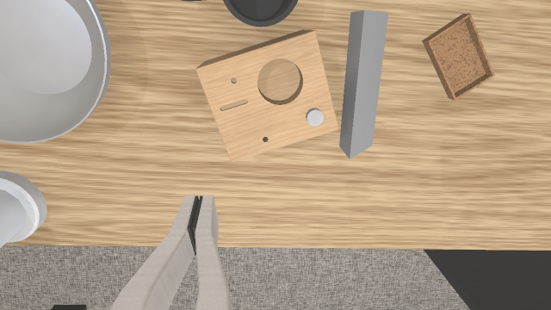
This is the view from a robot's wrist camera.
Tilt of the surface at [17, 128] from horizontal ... 67 deg
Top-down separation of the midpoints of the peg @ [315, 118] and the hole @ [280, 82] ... 0.047 meters
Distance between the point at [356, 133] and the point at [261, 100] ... 0.123 meters
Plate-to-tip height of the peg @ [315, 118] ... 0.007 meters
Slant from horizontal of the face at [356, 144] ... 47 deg
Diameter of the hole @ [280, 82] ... 0.043 meters
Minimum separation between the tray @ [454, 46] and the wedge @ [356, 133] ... 0.043 meters
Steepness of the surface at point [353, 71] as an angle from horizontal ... 90 deg
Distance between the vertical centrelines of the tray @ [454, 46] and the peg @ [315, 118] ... 0.185 meters
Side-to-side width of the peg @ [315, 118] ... 0.016 meters
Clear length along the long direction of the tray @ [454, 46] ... 0.075 meters
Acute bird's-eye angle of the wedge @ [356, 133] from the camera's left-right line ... 89 deg
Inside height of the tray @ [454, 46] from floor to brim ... 0.012 meters
